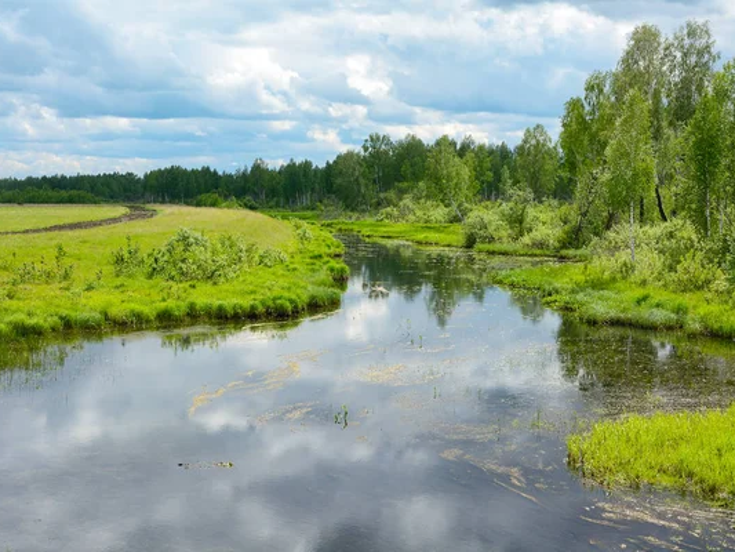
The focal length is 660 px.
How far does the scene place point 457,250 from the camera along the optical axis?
241ft

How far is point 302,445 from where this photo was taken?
17943 mm

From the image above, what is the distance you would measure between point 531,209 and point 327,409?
5713 centimetres

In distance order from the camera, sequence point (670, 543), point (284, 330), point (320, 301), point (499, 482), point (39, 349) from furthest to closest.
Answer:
point (320, 301) > point (284, 330) > point (39, 349) > point (499, 482) > point (670, 543)

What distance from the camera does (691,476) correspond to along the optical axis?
15.4 m

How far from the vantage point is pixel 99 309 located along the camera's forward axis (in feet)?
104

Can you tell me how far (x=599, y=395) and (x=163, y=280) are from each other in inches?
1046

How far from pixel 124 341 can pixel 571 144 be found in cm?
4916

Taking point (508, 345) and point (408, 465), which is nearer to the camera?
point (408, 465)

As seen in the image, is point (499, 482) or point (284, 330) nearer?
point (499, 482)

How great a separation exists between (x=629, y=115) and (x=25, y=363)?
3612 centimetres

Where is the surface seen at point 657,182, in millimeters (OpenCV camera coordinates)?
(22161, -7126, 50853)

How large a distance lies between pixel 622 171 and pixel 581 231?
23523 mm

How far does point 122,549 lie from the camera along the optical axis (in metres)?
12.7

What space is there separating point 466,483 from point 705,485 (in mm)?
5260

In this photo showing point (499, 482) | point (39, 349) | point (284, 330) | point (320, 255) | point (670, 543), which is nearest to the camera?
point (670, 543)

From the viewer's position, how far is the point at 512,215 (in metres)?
73.0

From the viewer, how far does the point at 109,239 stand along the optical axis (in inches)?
2509

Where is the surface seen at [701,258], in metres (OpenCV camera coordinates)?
(18.23, -0.94, 36.37)

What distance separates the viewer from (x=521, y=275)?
47308mm

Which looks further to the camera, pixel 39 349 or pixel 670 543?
pixel 39 349

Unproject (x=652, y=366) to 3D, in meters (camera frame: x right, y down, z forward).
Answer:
(10.90, 3.45, 25.37)

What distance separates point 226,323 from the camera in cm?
3295
